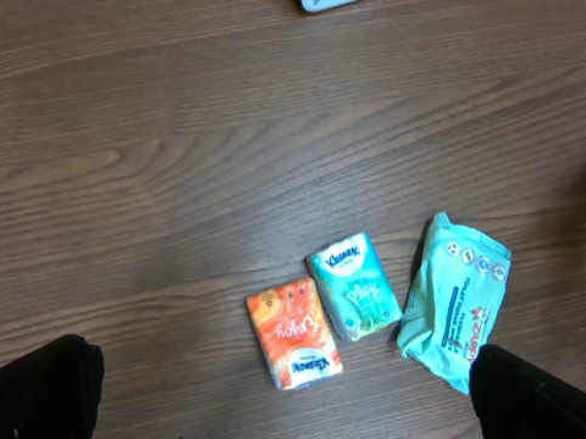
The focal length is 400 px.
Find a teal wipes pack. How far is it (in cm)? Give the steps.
Pixel: (457, 292)
Opposite edges: (429, 369), (477, 231)
Apparent span = sqrt((477 - 429)^2 + (369 - 231)^2) = 146 px
True span: about 11.9 cm
Distance from the camera = focal length * true span / apparent span = 400 * 11.9 / 146 = 32.6 cm
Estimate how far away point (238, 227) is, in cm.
33.0
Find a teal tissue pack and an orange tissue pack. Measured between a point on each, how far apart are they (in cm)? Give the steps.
Teal tissue pack: at (346, 267), depth: about 30.3 cm
Orange tissue pack: at (286, 310), depth: about 29.3 cm
Difference across the image: about 5.5 cm
Depth difference = 30.3 - 29.3 = 1.0 cm
Distance = sqrt(difference across the image^2 + depth difference^2) = sqrt(5.5^2 + 1.0^2) = 5.6 cm
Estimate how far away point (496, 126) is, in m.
0.366
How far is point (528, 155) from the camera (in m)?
0.365
